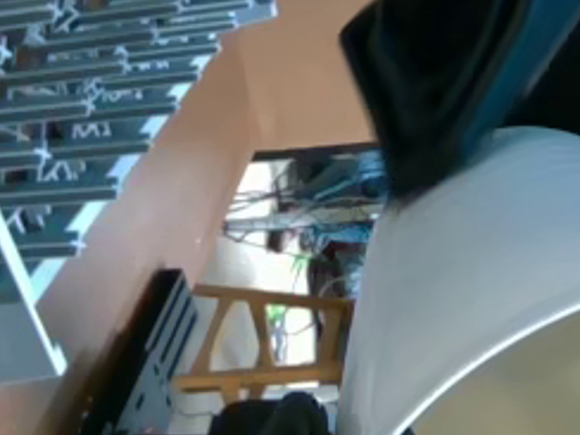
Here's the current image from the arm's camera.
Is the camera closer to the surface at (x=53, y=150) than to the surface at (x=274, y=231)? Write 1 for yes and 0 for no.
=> 1
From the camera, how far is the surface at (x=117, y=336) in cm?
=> 62.9 cm.
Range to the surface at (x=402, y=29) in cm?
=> Somewhere near 14.6 cm.
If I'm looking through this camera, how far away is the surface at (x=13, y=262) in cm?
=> 33.9 cm or so.
